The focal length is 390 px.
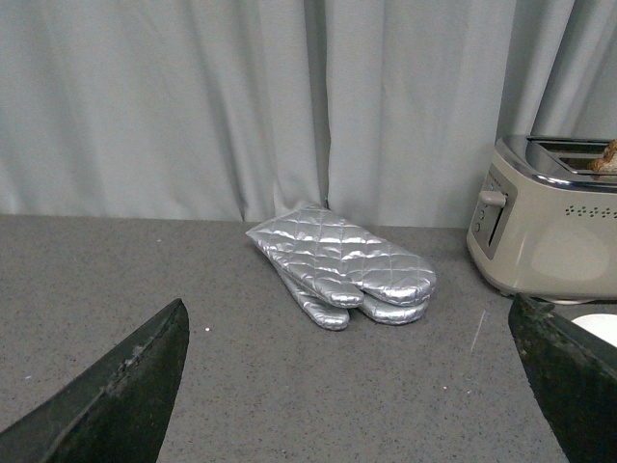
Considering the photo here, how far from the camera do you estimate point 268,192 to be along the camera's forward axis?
68.5 cm

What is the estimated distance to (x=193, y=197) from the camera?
0.681 meters

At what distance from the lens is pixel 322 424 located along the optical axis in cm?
37.5

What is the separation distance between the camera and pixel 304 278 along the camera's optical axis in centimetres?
50.5

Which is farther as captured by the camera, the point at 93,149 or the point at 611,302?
the point at 93,149

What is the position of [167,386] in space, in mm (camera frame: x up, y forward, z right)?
(-33, 86, -31)

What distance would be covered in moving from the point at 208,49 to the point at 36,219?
449 millimetres

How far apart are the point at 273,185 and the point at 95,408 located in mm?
625

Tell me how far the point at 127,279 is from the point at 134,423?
1.758 feet

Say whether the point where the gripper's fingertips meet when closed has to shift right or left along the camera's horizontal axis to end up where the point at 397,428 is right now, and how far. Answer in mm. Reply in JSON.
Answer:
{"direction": "right", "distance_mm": 77}

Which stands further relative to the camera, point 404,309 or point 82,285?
point 82,285

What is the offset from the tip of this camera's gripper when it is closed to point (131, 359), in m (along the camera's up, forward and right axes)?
(-0.005, -0.028, -0.044)

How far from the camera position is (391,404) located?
0.395 m

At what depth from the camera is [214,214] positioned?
698mm

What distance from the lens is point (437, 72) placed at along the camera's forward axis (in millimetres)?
560

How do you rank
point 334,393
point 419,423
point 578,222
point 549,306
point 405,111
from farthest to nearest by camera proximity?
point 405,111, point 549,306, point 578,222, point 334,393, point 419,423

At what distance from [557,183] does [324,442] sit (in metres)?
0.380

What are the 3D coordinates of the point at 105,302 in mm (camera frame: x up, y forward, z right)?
(-88, 514, -272)

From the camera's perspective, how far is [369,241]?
0.587 metres

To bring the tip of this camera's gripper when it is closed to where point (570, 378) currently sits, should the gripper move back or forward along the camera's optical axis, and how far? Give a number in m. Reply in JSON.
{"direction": "back", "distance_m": 0.024}

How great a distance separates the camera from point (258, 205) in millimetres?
696

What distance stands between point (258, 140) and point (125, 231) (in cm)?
28.1

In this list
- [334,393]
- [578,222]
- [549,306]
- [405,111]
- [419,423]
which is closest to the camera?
[419,423]

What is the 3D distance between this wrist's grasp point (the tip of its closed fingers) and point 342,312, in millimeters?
390

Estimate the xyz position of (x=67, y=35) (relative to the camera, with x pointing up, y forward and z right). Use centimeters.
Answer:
(28.8, 54.3, -34.2)

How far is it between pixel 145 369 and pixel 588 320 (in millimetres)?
579

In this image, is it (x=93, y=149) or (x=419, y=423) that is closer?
(x=419, y=423)
